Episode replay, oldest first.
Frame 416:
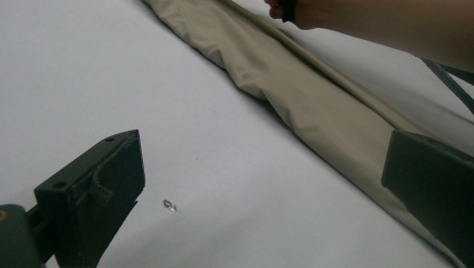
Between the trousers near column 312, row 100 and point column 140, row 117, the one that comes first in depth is point column 140, row 117.
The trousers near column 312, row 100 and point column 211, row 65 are 0.112 metres apart.
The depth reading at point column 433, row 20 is 0.265 metres.
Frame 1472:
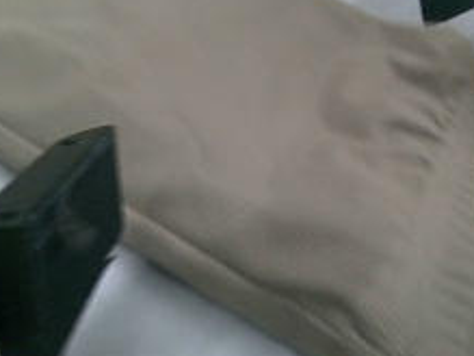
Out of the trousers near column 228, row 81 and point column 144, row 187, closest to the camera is point column 144, row 187.
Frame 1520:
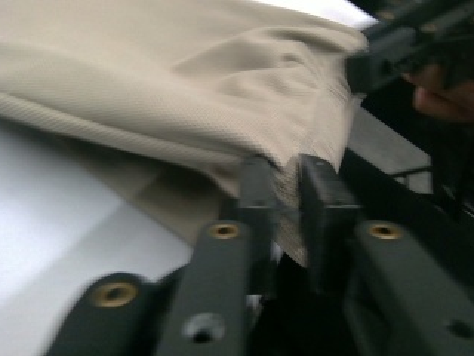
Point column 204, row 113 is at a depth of 0.130 metres.
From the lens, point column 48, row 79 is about 0.134 metres away.
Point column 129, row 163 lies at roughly 0.169 metres from the camera.
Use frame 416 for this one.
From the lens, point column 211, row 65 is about 0.253 metres away.
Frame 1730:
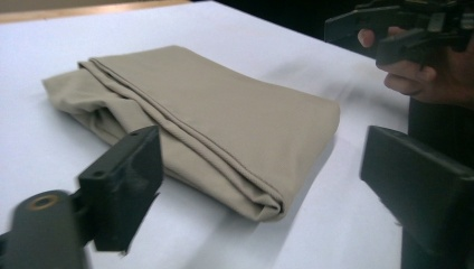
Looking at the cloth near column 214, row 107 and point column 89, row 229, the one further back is the cloth near column 214, row 107.
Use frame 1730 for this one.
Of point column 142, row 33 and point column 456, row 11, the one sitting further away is point column 142, row 33.
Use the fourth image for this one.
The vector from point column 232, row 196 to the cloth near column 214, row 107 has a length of 0.109 metres.
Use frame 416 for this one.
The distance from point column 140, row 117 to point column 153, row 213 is 0.074 metres.
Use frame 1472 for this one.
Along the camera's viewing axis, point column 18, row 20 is 0.166 metres out.
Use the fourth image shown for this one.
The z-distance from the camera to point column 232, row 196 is 0.151 metres.
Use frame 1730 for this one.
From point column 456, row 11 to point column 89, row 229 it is 0.336 metres.
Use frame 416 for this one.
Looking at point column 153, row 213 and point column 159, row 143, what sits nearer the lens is point column 153, row 213.
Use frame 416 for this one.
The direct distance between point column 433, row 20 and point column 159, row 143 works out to 0.316 metres.
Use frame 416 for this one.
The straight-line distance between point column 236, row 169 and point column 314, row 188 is 0.058 metres.
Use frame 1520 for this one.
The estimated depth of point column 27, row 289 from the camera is 0.128 metres.
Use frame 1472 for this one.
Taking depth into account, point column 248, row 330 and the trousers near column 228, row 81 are 0.093 metres apart.
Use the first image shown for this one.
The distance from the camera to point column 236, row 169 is 0.161 metres.
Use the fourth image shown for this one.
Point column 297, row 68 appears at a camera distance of 0.394 metres.
